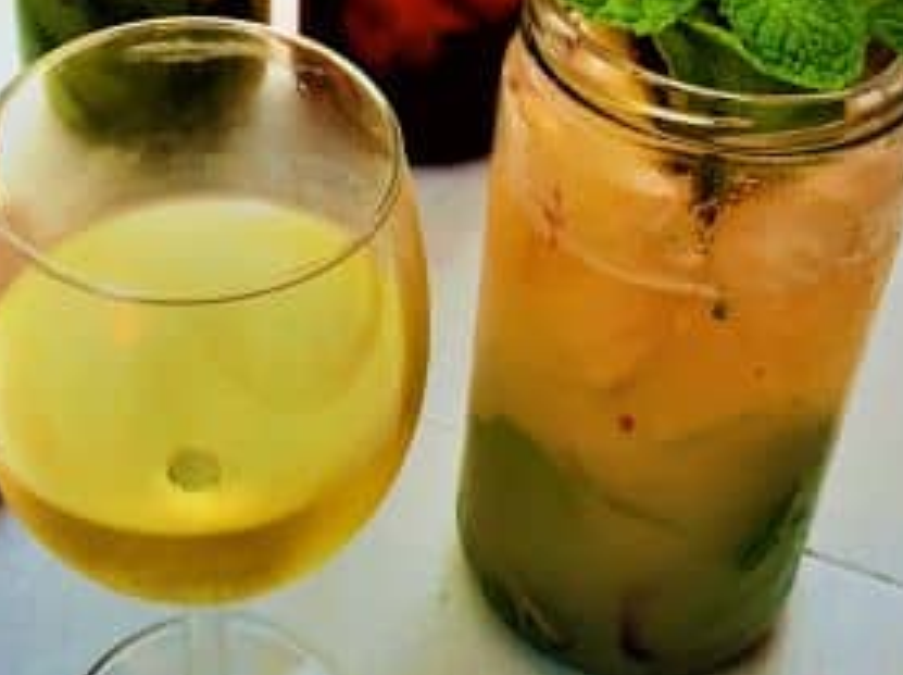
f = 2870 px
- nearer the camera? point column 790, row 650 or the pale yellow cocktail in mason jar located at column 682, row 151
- The pale yellow cocktail in mason jar located at column 682, row 151 is closest.
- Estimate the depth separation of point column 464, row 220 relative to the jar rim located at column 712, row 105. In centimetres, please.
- Estimated 18.6 cm.
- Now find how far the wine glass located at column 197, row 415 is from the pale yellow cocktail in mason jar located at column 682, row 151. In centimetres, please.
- ~9.4 cm
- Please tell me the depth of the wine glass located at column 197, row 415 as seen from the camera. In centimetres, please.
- It's about 49.0 cm away.
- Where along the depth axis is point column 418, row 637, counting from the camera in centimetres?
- Estimated at 56.8 cm.
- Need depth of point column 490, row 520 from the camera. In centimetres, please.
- Depth: 56.1 cm.
